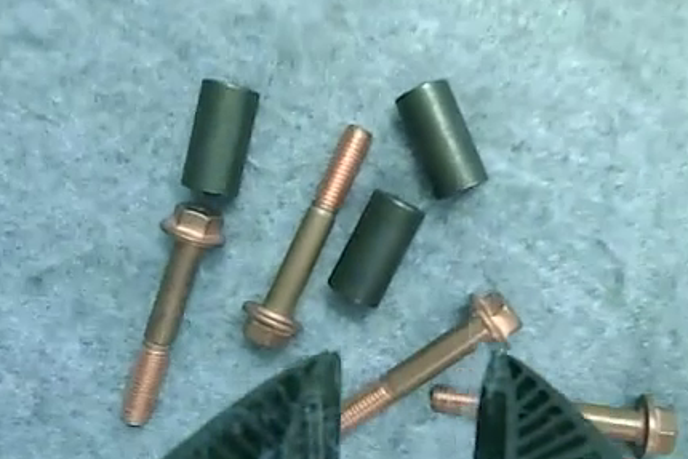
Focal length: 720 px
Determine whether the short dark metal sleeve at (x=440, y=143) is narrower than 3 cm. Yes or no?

Yes

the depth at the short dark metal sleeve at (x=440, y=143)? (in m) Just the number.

0.216

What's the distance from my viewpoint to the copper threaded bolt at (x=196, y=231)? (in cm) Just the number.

22.0

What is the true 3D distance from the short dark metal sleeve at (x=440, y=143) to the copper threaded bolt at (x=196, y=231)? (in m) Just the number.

0.079

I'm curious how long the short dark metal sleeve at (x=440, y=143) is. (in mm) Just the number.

34

